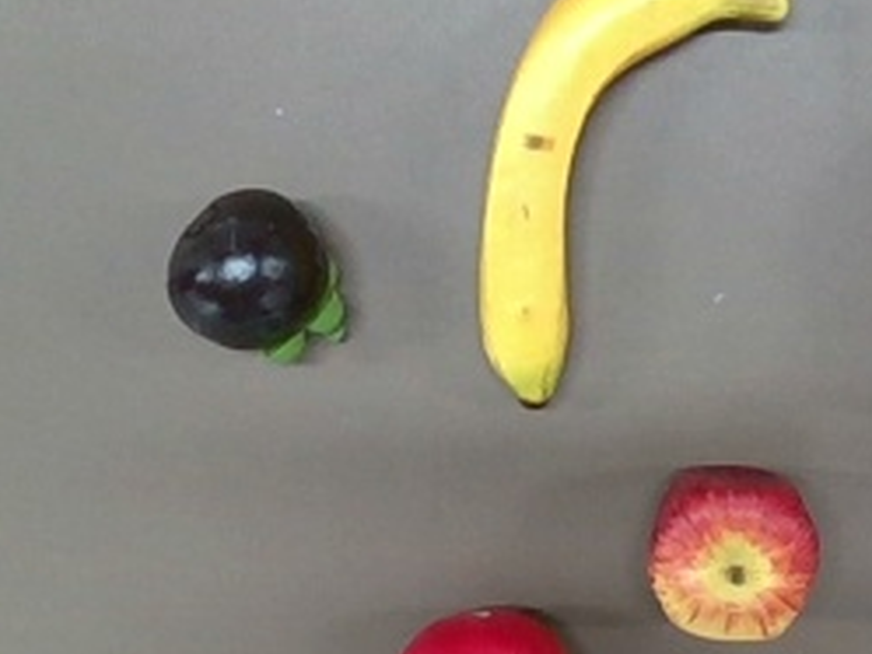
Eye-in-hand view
Should a centred tool travel away from or towards the right side of the frame to grab the banana? towards
Bucketing x into two bins where bin 0 is the left half, which does the banana fall in, column 1 or column 0? column 1
If this photo were rotated 180 degrees, which would then sit nearer the bottom edge, the banana or the dark purple fruit located at (250, 271)? the banana
If the left half of the photo were blacked out, could you still see the dark purple fruit located at (250, 271)? no
If your eyes travel down the frame, which of the dark purple fruit located at (250, 271) or the banana is the final one they meet? the dark purple fruit
